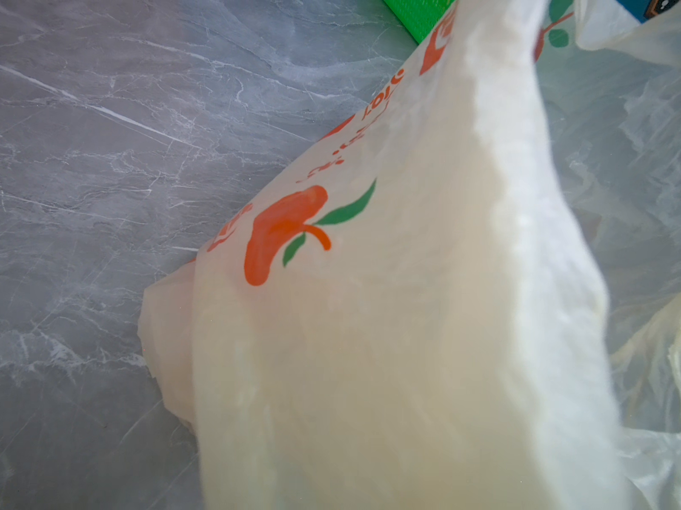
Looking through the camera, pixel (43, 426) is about 19.4 centimetres away.
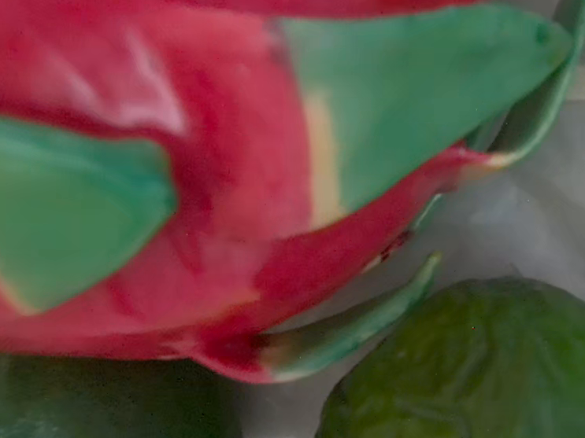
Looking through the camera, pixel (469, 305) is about 9.5 centimetres away.
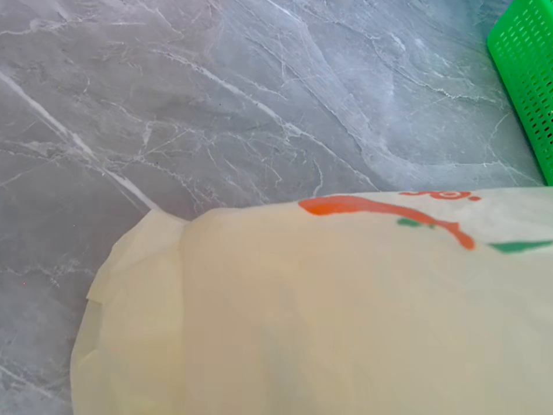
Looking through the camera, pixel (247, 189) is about 31.3 centimetres away.
